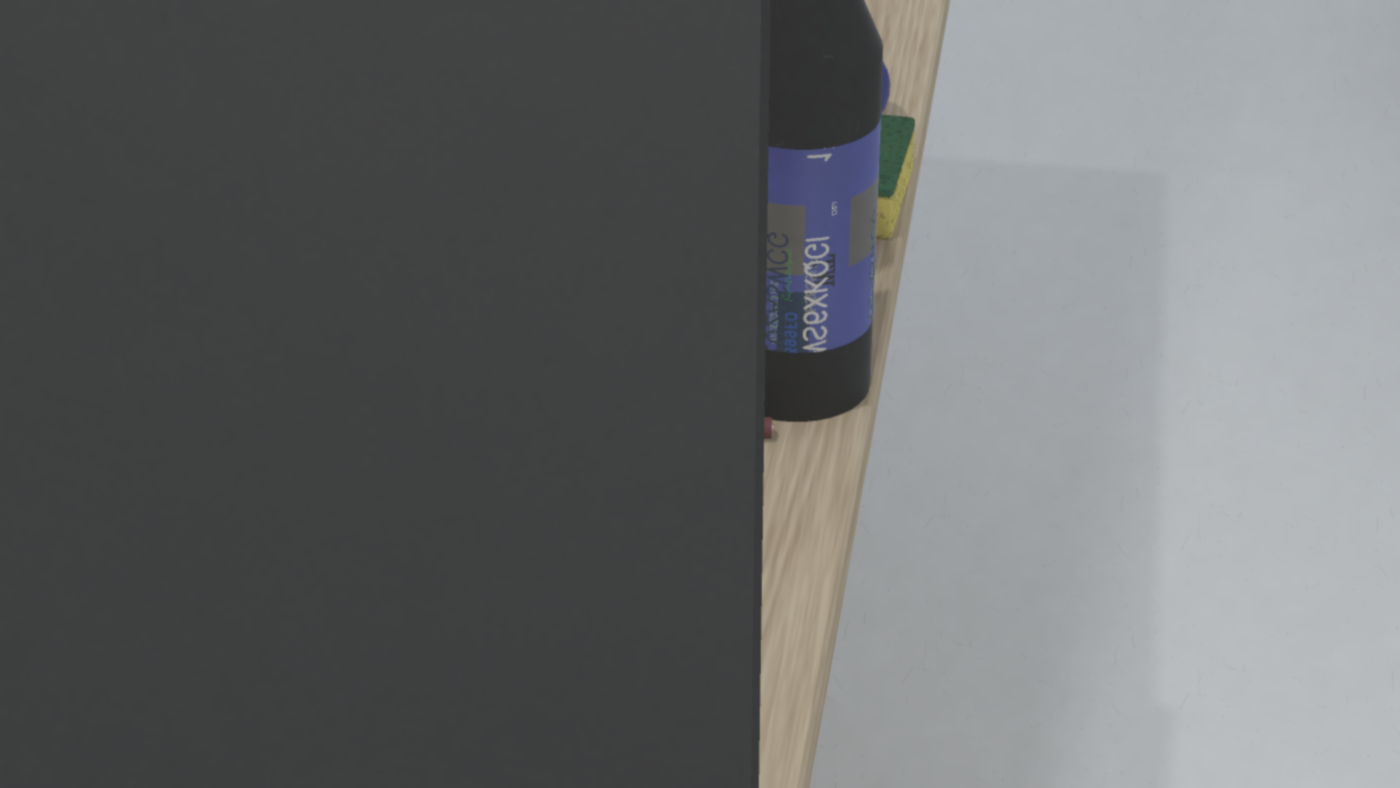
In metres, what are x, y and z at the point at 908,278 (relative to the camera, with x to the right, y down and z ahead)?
(0.202, -0.112, 2.716)

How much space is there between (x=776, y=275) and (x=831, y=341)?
1.84 inches

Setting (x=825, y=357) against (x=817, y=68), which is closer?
(x=817, y=68)

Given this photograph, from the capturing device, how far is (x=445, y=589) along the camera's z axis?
0.806m

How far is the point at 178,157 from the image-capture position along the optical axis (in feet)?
2.439

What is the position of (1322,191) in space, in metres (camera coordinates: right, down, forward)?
(0.637, -0.207, 2.869)

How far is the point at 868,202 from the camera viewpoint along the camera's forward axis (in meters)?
1.336

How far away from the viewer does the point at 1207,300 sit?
2.680 meters

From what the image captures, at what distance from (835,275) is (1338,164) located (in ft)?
5.574

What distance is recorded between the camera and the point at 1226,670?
2191 mm

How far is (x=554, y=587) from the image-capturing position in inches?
31.50

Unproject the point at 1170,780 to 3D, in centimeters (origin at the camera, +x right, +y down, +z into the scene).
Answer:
(34.9, 28.7, 207.9)

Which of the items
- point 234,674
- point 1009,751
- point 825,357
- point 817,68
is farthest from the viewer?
point 1009,751

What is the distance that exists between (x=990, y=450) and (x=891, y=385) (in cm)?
13.5

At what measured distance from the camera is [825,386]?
137.3 centimetres

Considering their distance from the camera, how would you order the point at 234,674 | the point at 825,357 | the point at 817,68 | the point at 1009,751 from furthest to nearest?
the point at 1009,751, the point at 825,357, the point at 817,68, the point at 234,674

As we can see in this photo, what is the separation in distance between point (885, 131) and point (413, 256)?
0.855 m

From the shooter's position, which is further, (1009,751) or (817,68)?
(1009,751)

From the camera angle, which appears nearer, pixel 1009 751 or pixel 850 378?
pixel 850 378

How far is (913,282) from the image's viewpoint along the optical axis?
106.67 inches

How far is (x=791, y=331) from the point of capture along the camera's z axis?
1353mm

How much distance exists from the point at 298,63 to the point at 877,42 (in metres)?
0.615

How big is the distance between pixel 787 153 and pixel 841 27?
6.4 cm
